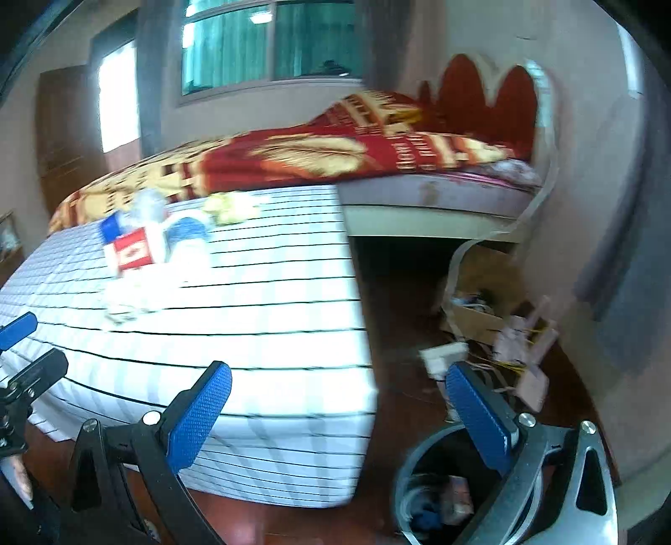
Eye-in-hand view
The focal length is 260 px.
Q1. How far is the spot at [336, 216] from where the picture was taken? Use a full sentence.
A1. The distance between the lens and the spot at [336, 216] is 41.8 centimeters.

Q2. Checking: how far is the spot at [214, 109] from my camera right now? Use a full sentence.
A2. From where the picture was taken, the spot at [214, 109] is about 155.5 centimeters away.

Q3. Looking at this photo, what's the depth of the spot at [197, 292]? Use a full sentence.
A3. The camera sees the spot at [197, 292] at a depth of 26.3 centimeters.

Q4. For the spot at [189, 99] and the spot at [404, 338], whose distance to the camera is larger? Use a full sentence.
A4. Of the spot at [189, 99] and the spot at [404, 338], the one farther from the camera is the spot at [189, 99].

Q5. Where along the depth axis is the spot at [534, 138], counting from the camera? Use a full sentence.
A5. The distance between the lens and the spot at [534, 138] is 59.0 centimeters.

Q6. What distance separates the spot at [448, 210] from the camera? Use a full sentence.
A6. The z-distance from the camera to the spot at [448, 210] is 70.9 centimeters.

